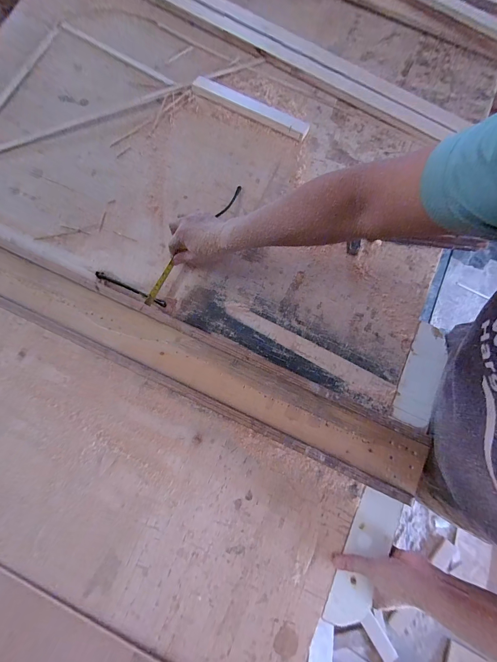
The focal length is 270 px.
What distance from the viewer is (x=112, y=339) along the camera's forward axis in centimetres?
52.9

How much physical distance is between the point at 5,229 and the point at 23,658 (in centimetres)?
78.2

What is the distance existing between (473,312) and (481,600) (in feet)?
4.401

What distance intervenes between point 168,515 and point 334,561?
0.982 feet

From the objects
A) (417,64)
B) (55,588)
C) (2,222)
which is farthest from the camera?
(417,64)

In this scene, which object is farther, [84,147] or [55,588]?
[84,147]

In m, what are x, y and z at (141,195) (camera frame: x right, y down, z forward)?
(-0.238, -0.300, 0.605)

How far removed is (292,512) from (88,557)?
14.36 inches

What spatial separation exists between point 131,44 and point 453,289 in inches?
63.02

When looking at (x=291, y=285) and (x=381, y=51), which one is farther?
(x=381, y=51)

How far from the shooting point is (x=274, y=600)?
461 millimetres

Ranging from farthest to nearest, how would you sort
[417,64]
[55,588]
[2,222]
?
1. [417,64]
2. [2,222]
3. [55,588]

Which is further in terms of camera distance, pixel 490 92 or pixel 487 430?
pixel 490 92

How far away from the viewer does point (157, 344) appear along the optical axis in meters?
0.527

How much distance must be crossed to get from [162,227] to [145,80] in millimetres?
395

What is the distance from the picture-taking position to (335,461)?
467mm

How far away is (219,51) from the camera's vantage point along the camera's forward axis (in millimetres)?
658

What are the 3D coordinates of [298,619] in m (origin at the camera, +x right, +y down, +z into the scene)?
(0.084, 0.484, 0.456)

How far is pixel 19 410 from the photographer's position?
1.744 feet

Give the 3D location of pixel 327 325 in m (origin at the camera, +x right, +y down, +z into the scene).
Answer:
(0.160, -0.011, 0.549)

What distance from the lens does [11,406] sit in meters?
0.534

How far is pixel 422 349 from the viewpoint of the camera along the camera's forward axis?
53.3 centimetres

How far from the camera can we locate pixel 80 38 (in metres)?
0.669
